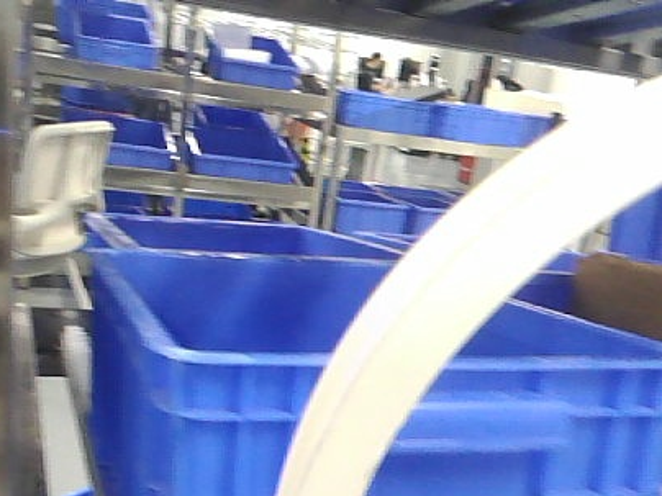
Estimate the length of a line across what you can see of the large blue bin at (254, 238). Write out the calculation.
True size ~ 35.3 cm
Endpoints: (90, 229), (381, 246)
Size in pixels = sqrt((381 - 90)**2 + (246 - 229)**2) = 291 px
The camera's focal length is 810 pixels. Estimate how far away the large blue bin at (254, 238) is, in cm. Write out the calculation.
Distance = focal length * true size / size in pixels = 810 * 35.3 / 291 = 98.3 cm
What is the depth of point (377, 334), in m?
0.104
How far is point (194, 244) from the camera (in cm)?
106.1
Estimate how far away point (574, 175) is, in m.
0.099
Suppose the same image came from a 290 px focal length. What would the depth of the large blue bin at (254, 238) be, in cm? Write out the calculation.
Distance = focal length * true size / size in pixels = 290 * 35.3 / 291 = 35.2 cm
